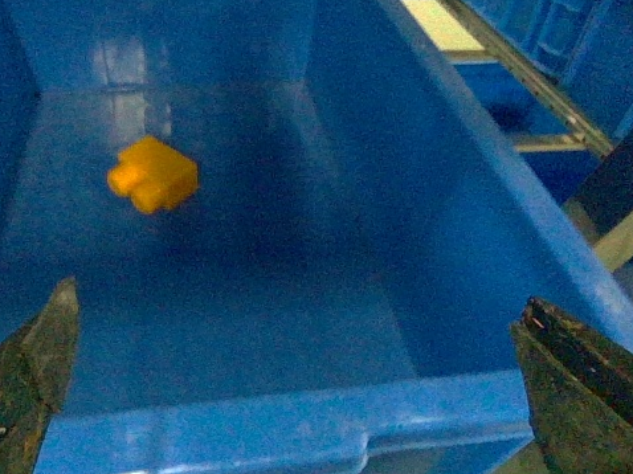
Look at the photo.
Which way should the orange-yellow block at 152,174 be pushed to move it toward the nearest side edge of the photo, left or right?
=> Left
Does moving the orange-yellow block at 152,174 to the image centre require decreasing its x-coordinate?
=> No
